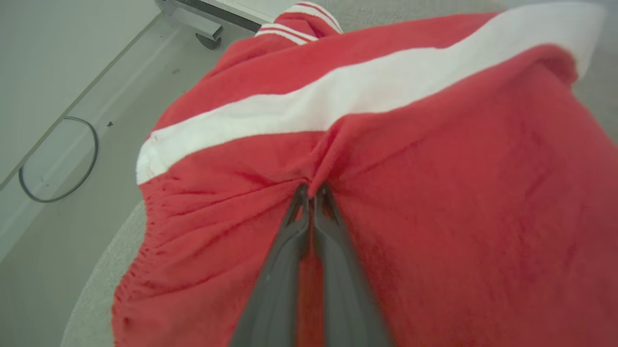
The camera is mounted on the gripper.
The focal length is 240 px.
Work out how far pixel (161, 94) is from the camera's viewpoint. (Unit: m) 0.694 metres.
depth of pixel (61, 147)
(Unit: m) It's about 0.674 metres away.
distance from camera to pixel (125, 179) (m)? Roughly 0.639 metres from the viewpoint.
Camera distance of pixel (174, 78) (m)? Approximately 0.698 metres.
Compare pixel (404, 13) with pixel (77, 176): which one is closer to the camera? Pixel (404, 13), I think.
